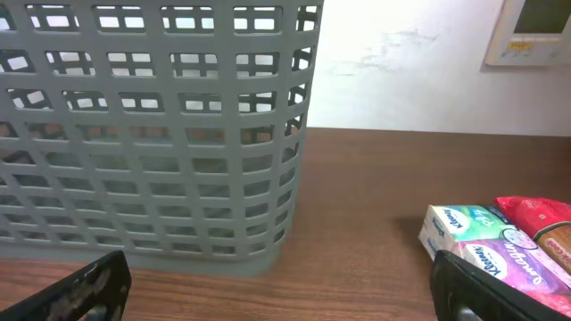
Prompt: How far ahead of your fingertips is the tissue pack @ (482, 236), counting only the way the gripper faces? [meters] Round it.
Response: approx. 0.14 m

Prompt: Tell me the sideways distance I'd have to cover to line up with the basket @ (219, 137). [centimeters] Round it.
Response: left by 4 cm

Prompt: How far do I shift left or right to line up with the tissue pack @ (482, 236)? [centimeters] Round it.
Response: right by 18 cm

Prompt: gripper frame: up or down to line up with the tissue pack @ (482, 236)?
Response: down

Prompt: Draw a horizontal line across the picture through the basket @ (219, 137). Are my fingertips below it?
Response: yes

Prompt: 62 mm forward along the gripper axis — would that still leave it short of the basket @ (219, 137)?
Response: yes

